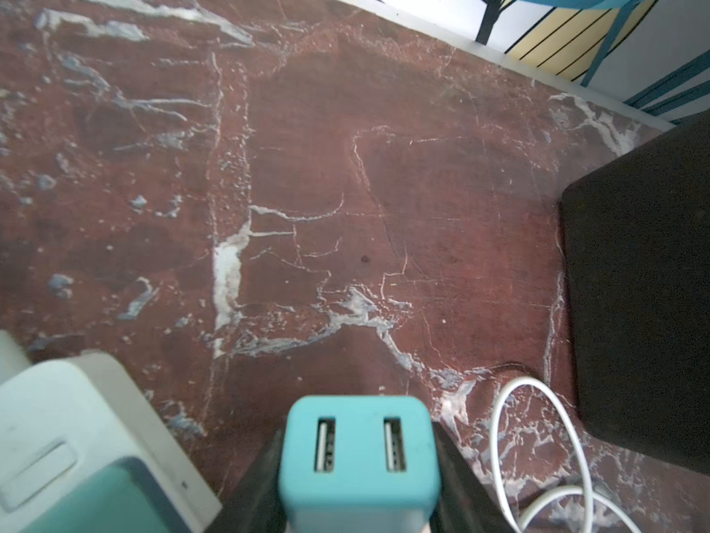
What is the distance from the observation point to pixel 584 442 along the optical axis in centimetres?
16.7

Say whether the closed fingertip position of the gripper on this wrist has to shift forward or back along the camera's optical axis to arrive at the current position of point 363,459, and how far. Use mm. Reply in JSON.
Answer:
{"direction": "back", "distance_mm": 22}

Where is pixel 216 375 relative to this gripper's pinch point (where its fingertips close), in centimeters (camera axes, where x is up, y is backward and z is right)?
(1.0, -2.3, -5.5)

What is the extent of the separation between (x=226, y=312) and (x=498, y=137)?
189 millimetres

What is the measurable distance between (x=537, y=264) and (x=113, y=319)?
0.215 m

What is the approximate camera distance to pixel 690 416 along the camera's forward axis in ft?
0.389

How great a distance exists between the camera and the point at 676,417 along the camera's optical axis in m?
0.123

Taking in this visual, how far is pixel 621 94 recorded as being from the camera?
0.274 metres

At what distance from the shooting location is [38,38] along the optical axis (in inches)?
4.83

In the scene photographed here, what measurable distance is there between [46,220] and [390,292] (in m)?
0.141

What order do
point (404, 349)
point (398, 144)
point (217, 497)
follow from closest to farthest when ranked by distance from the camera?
point (217, 497) < point (404, 349) < point (398, 144)

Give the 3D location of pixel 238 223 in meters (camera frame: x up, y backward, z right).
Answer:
(0.018, -0.133, -0.052)

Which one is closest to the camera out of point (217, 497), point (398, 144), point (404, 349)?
point (217, 497)

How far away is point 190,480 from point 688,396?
19.3 centimetres

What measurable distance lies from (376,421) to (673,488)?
23.1 centimetres

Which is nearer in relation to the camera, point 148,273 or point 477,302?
point 148,273

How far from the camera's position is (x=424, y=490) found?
0.229ft

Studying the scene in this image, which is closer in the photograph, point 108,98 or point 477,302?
point 108,98

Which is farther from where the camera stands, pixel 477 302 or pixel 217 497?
pixel 477 302

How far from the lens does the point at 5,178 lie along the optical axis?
11.0 cm

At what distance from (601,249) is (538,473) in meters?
0.117

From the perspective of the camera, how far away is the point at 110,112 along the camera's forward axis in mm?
126

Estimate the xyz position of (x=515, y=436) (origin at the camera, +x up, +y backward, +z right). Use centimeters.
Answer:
(-8.2, -15.4, 8.3)

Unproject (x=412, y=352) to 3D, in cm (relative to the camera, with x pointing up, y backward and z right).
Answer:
(-3.9, -14.6, 2.8)

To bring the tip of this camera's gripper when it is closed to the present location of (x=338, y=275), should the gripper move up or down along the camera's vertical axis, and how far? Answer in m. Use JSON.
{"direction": "up", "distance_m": 0.046}

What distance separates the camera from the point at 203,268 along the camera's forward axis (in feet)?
0.409

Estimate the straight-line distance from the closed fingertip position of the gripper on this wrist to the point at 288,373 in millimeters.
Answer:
43
